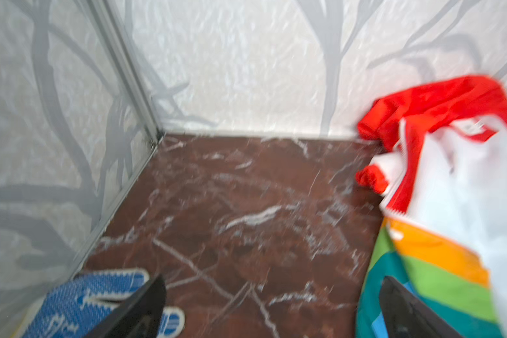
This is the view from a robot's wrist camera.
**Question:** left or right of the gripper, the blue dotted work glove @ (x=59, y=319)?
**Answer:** left

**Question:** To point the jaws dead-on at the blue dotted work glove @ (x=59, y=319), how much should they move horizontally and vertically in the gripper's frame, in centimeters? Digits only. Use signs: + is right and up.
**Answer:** -22.7, -15.9

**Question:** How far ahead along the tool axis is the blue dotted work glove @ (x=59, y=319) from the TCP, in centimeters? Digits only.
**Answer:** 8.4

